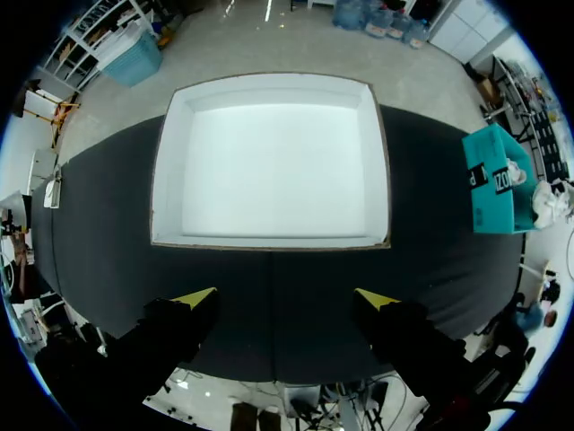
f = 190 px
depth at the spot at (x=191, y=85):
10.0 in
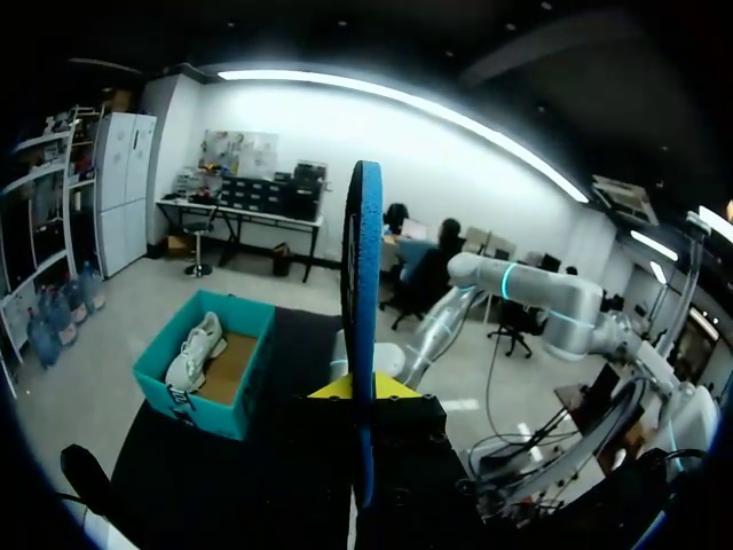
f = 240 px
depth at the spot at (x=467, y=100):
86.1 in
